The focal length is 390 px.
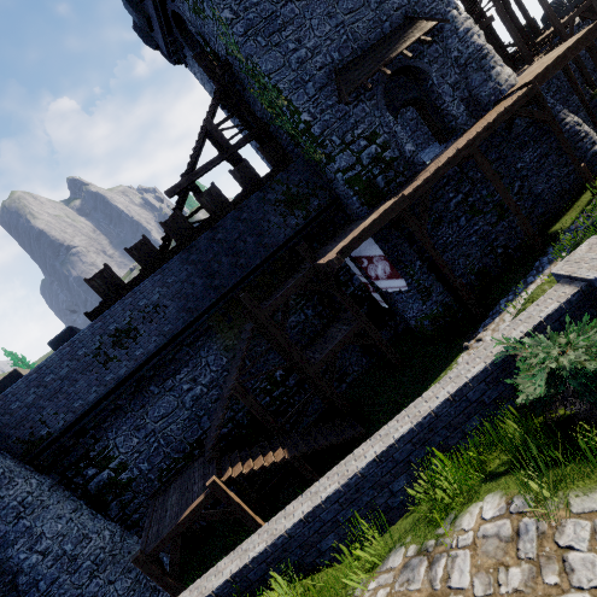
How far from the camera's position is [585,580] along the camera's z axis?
114 inches

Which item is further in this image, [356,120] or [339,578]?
[356,120]

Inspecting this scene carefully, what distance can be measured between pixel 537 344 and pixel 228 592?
6037mm

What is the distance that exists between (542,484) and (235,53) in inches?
739

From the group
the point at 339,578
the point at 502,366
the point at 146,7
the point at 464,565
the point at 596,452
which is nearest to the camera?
the point at 596,452

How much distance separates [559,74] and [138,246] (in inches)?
992

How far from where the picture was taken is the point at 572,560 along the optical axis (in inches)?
121

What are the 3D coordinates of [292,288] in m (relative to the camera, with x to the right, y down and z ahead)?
(-0.20, -0.40, 15.49)

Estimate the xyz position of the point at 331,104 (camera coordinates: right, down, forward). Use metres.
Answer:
(1.46, -8.51, 16.63)

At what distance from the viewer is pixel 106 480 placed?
1739 centimetres

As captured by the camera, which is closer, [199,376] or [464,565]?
[464,565]

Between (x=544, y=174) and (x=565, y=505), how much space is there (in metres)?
18.8

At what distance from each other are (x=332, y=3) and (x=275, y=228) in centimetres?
1000

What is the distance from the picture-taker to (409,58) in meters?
16.2

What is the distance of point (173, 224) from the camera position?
60.0 feet

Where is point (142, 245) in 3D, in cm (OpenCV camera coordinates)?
(-696, -242, 1802)

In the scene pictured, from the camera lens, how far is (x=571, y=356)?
13.0 ft

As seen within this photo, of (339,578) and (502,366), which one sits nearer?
(339,578)

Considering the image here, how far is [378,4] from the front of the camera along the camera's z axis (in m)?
16.7

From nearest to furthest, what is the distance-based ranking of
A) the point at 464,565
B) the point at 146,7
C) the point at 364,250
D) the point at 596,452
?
the point at 596,452, the point at 464,565, the point at 364,250, the point at 146,7

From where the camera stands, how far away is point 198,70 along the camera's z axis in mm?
23068

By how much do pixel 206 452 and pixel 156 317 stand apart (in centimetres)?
606

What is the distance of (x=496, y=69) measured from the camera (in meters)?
17.5
